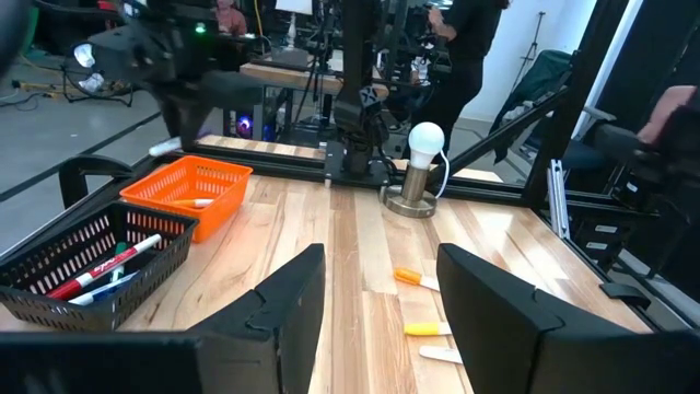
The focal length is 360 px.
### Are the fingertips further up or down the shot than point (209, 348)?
Up.

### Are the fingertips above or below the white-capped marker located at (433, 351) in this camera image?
Above.

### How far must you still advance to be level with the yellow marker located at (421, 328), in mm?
Around 209 mm.

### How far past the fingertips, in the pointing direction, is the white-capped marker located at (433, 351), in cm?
Around 18 cm.

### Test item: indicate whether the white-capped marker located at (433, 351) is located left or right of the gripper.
Right.

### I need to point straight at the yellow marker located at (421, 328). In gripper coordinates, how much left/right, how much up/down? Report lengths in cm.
Right 6 cm, down 20 cm.

